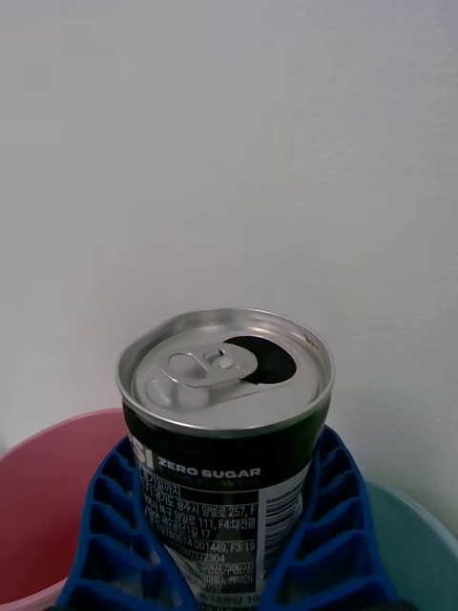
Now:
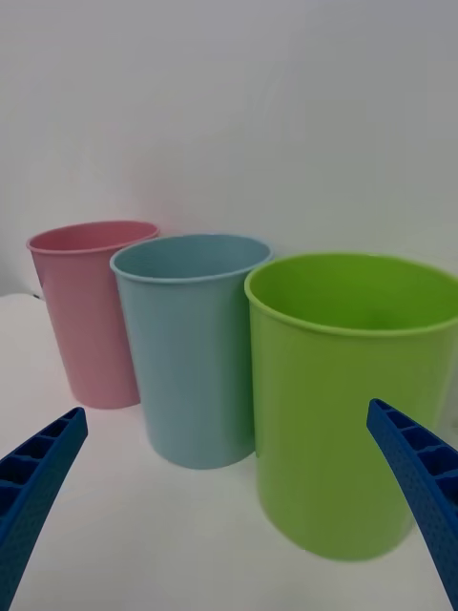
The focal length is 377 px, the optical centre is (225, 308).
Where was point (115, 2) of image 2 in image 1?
[30, 77]
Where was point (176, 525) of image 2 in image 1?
out of view
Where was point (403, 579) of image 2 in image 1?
out of view
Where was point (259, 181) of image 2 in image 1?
[371, 368]
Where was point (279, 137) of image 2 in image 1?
[418, 288]
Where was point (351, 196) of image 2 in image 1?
out of view
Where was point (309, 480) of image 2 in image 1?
out of view
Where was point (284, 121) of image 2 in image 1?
[432, 255]
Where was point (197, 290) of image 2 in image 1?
out of view
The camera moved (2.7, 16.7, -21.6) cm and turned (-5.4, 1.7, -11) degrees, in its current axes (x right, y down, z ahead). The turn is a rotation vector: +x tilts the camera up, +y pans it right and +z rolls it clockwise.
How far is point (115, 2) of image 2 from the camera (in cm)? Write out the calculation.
Same point in image 1: (30, 77)
Lens distortion: too large to triangulate
Depth by eye ≈ 44.4 cm
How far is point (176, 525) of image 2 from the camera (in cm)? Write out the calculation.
Same point in image 1: out of view, so can't triangulate
Depth by eye ≈ 34.9 cm
